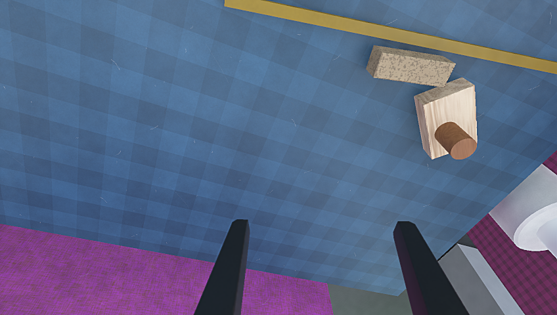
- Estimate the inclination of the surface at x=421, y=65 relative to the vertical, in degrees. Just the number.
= 90
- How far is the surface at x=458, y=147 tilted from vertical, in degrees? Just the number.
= 89
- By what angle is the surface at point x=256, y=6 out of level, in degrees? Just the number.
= 0
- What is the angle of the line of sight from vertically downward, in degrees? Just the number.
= 35
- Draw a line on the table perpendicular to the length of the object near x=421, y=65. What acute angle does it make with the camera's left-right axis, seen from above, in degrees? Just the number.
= 76
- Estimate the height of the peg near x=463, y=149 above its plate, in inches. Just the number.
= 1.1
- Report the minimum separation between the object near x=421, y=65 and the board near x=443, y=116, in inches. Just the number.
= 0.4
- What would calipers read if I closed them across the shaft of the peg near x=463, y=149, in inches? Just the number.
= 0.8
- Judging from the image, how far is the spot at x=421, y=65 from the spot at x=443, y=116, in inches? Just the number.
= 2.2
